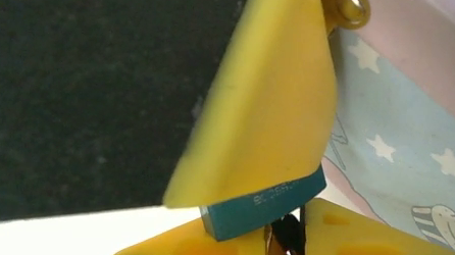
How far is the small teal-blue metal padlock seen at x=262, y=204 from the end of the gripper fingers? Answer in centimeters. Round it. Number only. 3
